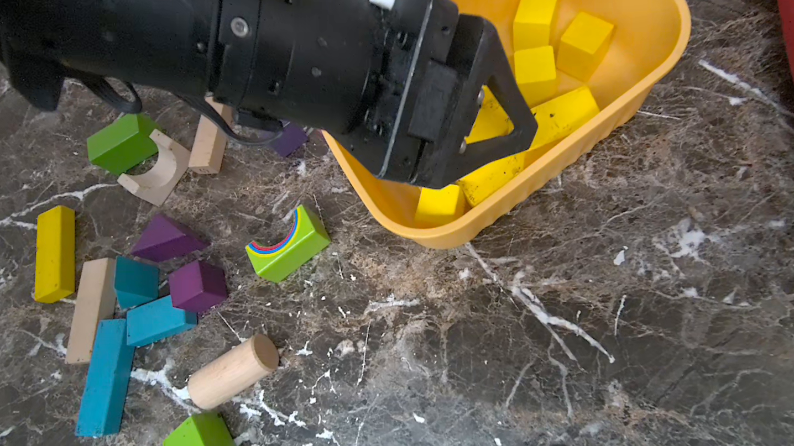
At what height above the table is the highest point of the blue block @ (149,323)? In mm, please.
15 mm
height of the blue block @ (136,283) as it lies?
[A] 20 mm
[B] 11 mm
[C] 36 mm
[C]
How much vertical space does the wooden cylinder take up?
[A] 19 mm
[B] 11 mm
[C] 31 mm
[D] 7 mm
[C]
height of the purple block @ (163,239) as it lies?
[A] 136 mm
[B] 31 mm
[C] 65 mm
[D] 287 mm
[B]
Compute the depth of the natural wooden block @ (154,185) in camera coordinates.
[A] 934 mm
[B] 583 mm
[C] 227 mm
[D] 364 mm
[D]
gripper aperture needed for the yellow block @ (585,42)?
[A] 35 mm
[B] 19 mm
[A]
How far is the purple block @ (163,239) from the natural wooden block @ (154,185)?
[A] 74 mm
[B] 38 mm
[A]
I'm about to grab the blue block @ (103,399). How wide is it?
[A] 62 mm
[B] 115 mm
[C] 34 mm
[C]
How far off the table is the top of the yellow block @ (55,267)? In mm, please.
16 mm
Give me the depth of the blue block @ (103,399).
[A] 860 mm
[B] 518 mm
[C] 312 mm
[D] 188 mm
[C]
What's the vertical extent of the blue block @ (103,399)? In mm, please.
16 mm
